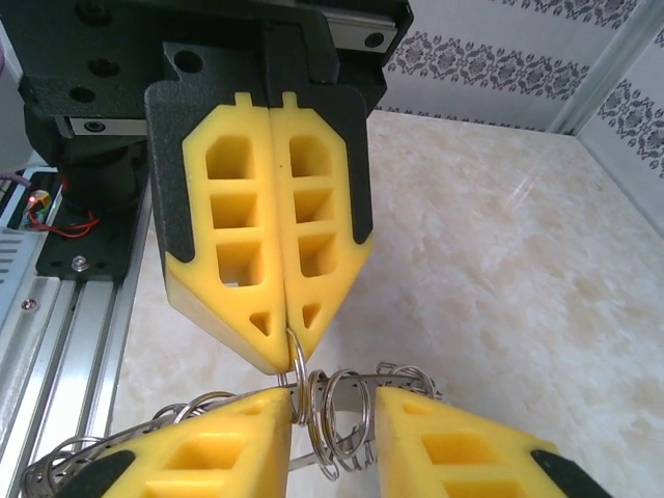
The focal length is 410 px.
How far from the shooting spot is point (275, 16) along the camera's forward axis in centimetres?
10.0

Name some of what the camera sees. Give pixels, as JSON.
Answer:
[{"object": "keyring", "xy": [348, 420]}]

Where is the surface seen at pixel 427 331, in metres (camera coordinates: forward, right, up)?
(0.399, 0.093, -0.076)

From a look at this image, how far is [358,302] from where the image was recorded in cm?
40.3

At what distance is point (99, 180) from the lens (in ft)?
1.173

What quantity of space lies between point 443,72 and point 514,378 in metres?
0.537

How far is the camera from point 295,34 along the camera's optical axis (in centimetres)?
10.1

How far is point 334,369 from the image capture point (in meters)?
0.351

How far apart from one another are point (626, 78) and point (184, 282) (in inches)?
35.15

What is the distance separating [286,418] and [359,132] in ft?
0.235

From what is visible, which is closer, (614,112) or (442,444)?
(442,444)

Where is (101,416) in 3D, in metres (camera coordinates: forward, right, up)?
(0.288, -0.165, -0.116)

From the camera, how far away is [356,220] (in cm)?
10.6

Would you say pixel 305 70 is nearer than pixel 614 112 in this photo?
Yes

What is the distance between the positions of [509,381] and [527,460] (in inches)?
14.25

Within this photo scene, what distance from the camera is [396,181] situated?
0.547 m

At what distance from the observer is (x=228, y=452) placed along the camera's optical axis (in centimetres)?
7.2

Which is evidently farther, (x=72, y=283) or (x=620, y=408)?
(x=620, y=408)
